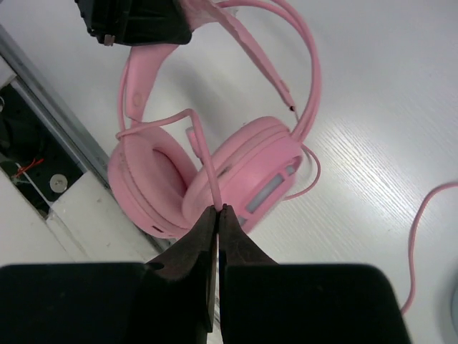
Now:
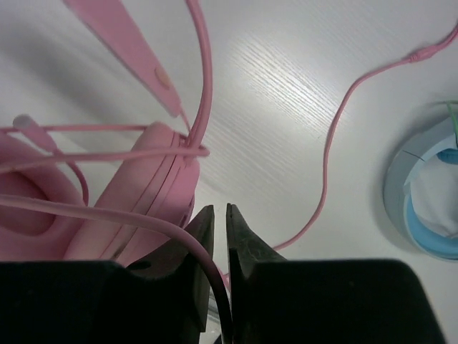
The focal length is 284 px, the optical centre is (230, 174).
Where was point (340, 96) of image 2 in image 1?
[418, 199]
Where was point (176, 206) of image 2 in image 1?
moved
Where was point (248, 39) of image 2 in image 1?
[341, 137]
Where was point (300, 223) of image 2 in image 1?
hidden
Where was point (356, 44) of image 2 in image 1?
[439, 158]
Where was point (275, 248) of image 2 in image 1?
on the gripper
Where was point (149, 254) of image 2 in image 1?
on the gripper
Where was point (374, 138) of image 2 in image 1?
[448, 246]
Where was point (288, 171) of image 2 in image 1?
[353, 253]
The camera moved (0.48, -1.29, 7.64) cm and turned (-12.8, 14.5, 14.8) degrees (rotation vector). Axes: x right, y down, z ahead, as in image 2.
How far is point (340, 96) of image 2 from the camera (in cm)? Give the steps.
In image 1: (418, 199)
Lens distortion: small
Without the rotation = (418, 199) rotated by (12.8, -14.5, -14.8) degrees = (323, 101)
Disparity in x = 323 - 340 = -17 px
Pixels from centre = 323 - 230 = 93 px
Depth = (focal length * move right - pixels from centre * move ahead) / disparity = (284 * 0.48 - 93 * 7.64) / (-17) = (136.32 - 710.52) / (-17) = -574.2 / (-17) = 33.8 cm
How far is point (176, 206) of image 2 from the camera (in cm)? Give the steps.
In image 1: it moved, so can't triangulate
Depth ~ 16.3 cm
